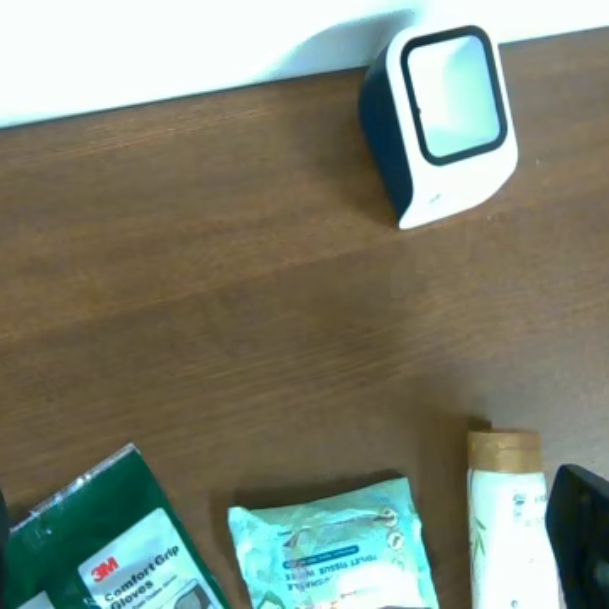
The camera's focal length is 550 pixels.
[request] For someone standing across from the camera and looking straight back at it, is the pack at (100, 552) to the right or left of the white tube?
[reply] Right.
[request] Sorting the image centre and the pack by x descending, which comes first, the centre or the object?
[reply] The centre.
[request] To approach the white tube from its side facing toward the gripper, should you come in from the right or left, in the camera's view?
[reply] Left.
